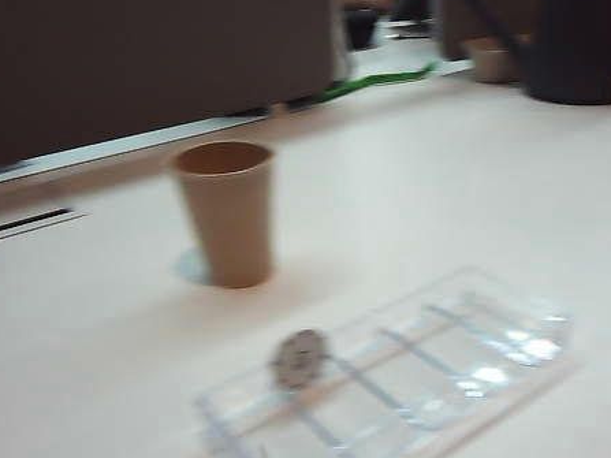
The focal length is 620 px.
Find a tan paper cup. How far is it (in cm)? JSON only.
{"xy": [224, 179], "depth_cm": 39.8}
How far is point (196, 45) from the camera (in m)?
0.733
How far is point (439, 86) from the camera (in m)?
0.939
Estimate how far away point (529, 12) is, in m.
1.025
